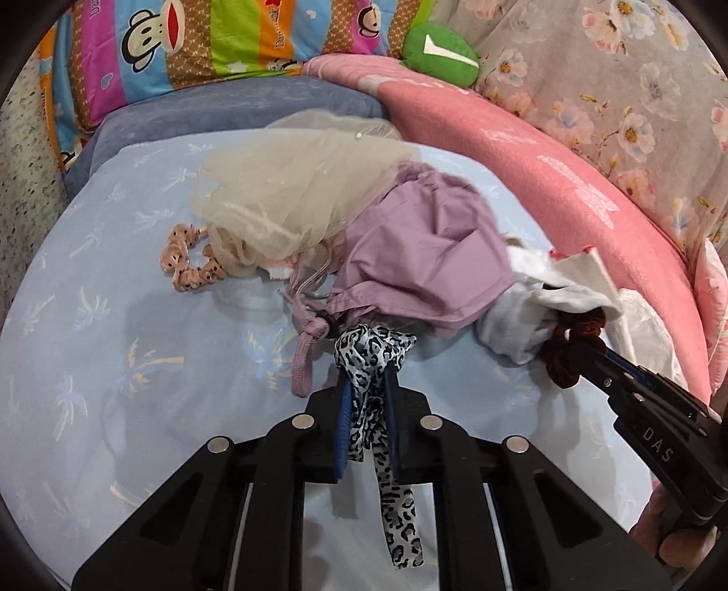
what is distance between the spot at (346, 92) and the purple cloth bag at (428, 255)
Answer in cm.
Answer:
approx. 69.0 centimetres
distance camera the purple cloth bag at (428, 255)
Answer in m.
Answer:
approx. 0.142 metres
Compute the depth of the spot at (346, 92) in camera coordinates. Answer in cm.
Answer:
approx. 59.0 centimetres
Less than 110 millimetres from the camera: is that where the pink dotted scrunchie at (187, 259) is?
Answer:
no
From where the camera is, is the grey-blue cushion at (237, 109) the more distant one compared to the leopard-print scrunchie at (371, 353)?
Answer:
yes
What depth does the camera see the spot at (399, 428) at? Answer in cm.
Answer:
approx. 7.7 centimetres
